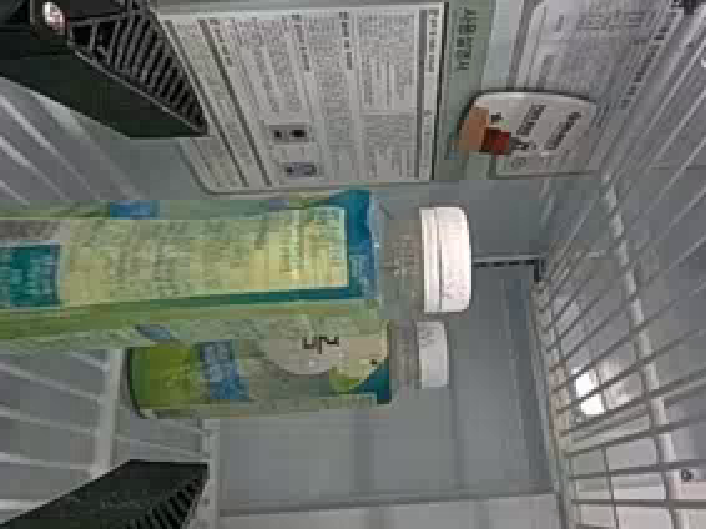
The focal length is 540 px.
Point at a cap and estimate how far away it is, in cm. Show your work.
Location: (445, 223)
Edges: (446, 208), (446, 313)
Size in pixels = 313 - 208 = 105 px
Real size ≈ 3.8 cm
Depth = focal length * real size / size in pixels = 540 * 3.8 / 105 = 19.5 cm
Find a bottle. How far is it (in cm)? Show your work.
Location: (218, 380)
Edges: (127, 389), (448, 358)
Size in pixels = sqrt((448 - 127)^2 + (389 - 358)^2) = 322 px
Real size ≈ 17.7 cm
Depth = focal length * real size / size in pixels = 540 * 17.7 / 322 = 29.7 cm
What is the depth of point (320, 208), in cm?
19.1
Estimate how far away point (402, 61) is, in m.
0.251
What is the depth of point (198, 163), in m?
0.314
